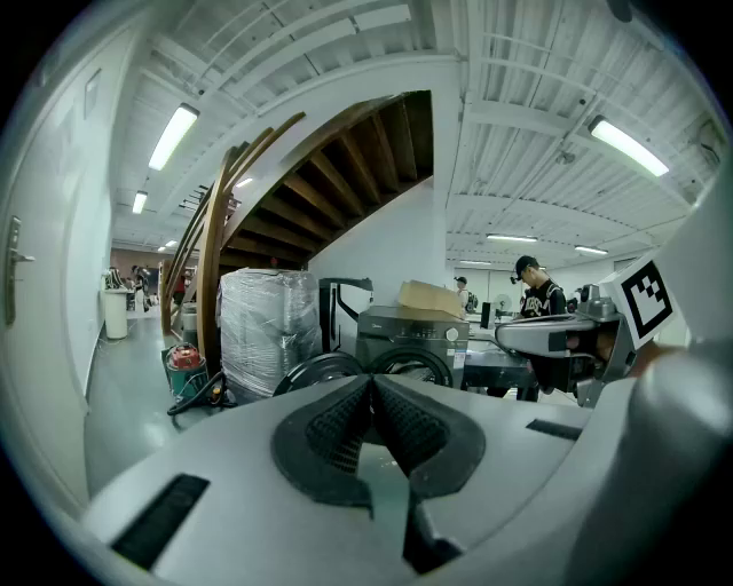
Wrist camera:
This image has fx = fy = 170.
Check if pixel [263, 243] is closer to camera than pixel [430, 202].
Yes
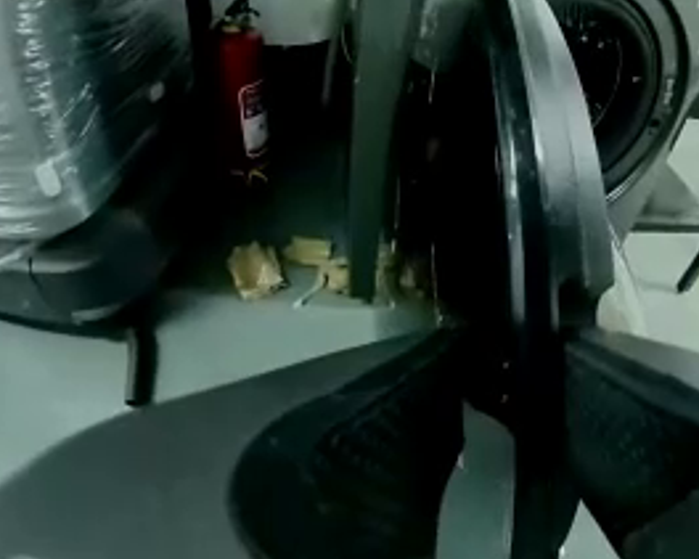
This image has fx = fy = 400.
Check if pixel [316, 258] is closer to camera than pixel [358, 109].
No
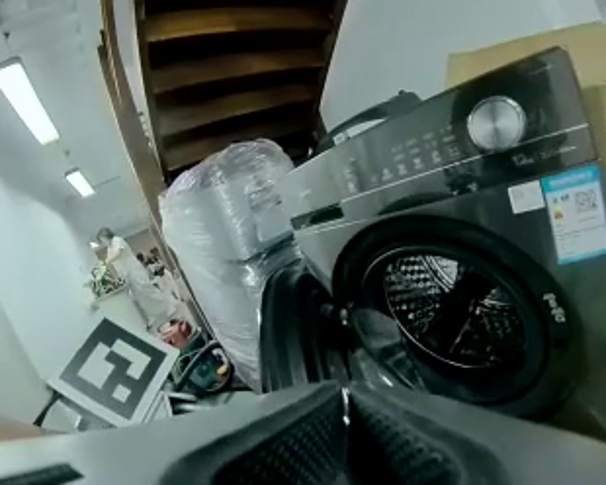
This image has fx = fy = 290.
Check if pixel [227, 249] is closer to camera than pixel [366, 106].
Yes
